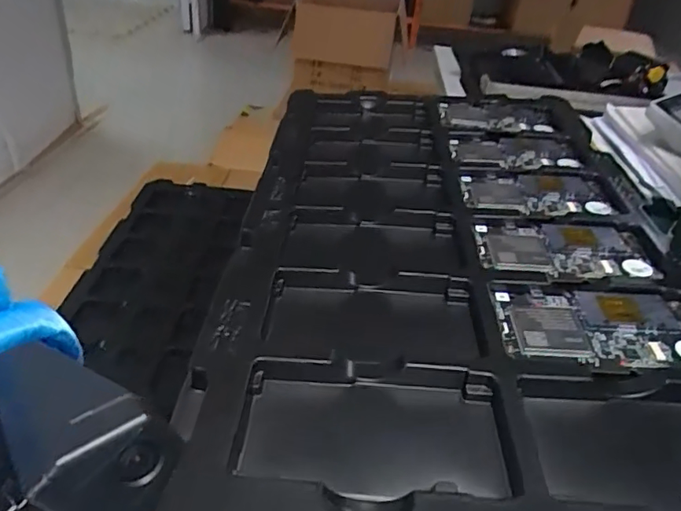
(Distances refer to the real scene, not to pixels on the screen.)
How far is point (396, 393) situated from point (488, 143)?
35.1cm

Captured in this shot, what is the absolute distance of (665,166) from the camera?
56.7cm

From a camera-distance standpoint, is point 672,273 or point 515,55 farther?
point 515,55

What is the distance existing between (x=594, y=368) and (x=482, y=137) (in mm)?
325

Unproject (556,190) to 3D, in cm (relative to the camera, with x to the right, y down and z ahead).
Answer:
(19.1, -5.7, 47.5)

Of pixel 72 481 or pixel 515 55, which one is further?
pixel 515 55

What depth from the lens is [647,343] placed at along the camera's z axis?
1.071 feet

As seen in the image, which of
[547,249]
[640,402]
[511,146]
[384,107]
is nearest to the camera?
[640,402]

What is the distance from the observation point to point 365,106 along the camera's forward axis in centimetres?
63.8

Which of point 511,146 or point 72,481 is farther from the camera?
point 511,146

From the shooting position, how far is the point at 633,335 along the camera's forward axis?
0.331 meters

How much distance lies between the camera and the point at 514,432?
289mm

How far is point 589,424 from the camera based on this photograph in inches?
11.46

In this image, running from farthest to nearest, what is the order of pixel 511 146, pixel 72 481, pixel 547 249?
pixel 511 146
pixel 547 249
pixel 72 481

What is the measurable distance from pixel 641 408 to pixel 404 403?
0.129 metres

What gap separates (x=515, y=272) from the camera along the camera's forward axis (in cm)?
37.4

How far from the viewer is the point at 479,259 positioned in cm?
39.5

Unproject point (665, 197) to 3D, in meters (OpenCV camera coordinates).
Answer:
(0.310, -0.055, 0.512)

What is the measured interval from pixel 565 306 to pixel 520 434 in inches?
3.99

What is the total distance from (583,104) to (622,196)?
309 mm

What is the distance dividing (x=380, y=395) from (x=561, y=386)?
101mm

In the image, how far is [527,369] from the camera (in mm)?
296

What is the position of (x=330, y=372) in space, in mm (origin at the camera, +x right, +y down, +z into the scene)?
(-5, 65, 299)
